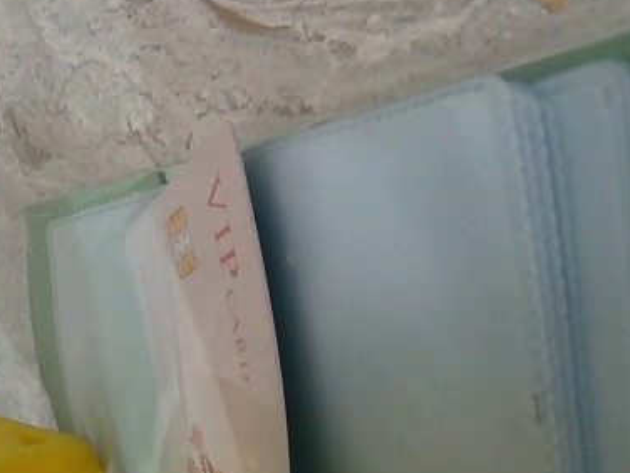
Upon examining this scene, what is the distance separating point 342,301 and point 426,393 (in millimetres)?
18

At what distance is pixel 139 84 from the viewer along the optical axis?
0.140 metres

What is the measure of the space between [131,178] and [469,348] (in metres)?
0.092

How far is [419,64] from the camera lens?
89 millimetres

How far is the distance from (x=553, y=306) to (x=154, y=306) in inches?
3.38

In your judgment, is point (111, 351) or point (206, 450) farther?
point (111, 351)

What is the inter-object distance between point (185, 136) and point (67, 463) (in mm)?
81

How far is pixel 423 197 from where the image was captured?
0.083 m

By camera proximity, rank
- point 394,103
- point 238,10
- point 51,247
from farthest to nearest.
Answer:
1. point 51,247
2. point 238,10
3. point 394,103

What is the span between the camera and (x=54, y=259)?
174 mm

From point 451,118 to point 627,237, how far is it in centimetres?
2.4

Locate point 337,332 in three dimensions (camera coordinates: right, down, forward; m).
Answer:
(0.003, 0.014, 0.094)

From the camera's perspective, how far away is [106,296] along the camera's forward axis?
15.4 centimetres

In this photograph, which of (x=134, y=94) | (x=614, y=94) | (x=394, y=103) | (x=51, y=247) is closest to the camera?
(x=614, y=94)

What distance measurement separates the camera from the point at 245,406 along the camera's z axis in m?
0.105

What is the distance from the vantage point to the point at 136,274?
0.142m

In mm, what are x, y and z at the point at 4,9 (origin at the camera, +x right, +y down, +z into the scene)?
(-93, -68, 194)

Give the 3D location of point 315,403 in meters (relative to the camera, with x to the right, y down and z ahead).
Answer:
(0.000, 0.026, 0.099)

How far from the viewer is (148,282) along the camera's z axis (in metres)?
0.136

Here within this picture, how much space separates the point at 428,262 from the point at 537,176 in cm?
1.7

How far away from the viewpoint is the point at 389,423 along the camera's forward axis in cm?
8.8

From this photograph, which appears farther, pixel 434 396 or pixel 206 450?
pixel 206 450

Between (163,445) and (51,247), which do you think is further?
(51,247)
